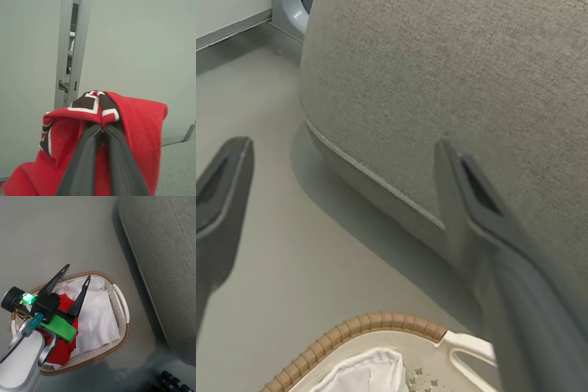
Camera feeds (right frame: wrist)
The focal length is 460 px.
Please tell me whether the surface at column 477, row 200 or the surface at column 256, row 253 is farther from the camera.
The farther one is the surface at column 256, row 253.
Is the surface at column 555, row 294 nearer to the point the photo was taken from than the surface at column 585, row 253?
Yes.
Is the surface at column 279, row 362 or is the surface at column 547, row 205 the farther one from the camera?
The surface at column 279, row 362 is further.
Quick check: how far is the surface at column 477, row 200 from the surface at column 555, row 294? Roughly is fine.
Best guess: 23 mm.
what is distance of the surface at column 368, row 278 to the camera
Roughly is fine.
Looks like 499 mm.
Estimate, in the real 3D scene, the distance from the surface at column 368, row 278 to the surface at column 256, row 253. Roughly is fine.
They're about 123 mm apart.
